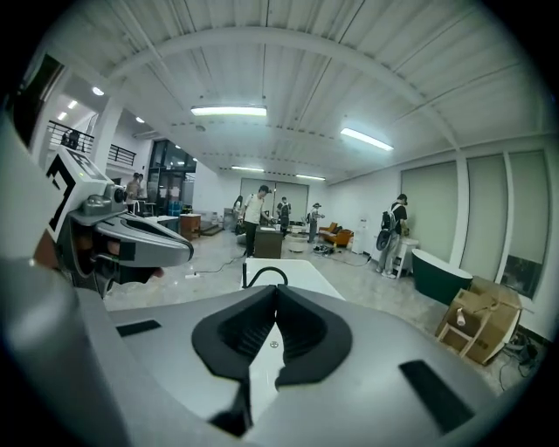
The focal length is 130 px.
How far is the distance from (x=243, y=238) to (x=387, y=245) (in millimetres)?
3873

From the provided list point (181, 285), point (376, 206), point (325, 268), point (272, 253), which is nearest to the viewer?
point (181, 285)

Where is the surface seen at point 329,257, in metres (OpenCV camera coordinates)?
(1.398, 0.993, 3.468)

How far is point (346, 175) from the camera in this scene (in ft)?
15.368

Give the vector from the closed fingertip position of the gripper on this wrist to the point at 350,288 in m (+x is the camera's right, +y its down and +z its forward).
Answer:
(1.240, 1.109, 1.872)

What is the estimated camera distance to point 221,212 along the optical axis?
19.953ft

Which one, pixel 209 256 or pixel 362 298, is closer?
pixel 362 298

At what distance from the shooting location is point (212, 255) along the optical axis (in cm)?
289.0

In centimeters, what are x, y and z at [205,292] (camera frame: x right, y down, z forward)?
(-101.6, 99.0, 155.9)

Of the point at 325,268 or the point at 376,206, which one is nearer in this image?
the point at 325,268

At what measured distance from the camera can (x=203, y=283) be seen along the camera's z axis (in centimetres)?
176.2

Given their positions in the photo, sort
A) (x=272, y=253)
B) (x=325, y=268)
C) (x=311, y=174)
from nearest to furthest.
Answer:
1. (x=272, y=253)
2. (x=325, y=268)
3. (x=311, y=174)

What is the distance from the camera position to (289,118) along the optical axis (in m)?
2.158

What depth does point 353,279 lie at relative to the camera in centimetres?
226.6

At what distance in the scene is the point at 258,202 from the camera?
2.991 metres

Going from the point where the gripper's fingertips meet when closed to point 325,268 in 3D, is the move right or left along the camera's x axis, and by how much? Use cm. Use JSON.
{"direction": "right", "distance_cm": 102.9}

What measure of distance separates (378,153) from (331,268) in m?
3.159

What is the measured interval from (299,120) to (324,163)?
235.3 centimetres

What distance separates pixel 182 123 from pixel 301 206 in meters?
5.376

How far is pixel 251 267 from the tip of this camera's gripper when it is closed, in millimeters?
1319

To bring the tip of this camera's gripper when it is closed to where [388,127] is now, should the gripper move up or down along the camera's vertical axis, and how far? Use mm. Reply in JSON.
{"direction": "up", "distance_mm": 1814}

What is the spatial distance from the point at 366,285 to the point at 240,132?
4221mm

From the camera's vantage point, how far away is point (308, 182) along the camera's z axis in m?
6.105

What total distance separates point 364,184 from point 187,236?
608.9cm

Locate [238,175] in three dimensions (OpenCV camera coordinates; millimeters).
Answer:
(-1919, -2164, 5951)

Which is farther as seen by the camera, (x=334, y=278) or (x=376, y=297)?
(x=334, y=278)

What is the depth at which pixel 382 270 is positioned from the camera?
2.449 meters
